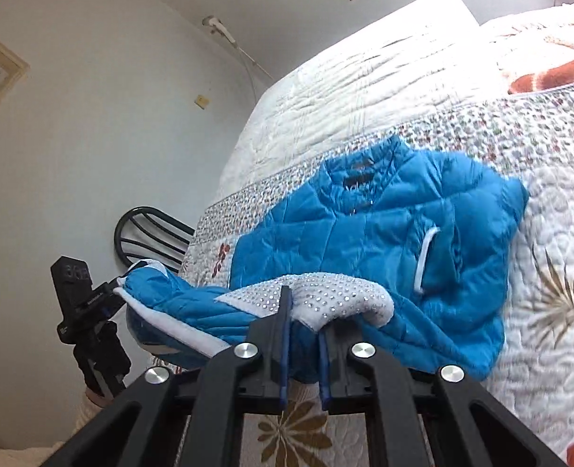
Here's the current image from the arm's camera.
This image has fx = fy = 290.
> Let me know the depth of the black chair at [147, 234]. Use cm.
129 centimetres.
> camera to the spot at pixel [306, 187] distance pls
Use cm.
51 centimetres or so.
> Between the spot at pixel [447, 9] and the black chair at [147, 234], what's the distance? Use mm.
It's about 1480 millimetres.
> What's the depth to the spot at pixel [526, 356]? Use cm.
I'd say 17 centimetres.
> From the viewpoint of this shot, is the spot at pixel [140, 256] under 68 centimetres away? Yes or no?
no
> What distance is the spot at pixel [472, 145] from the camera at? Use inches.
Maybe 12 inches.
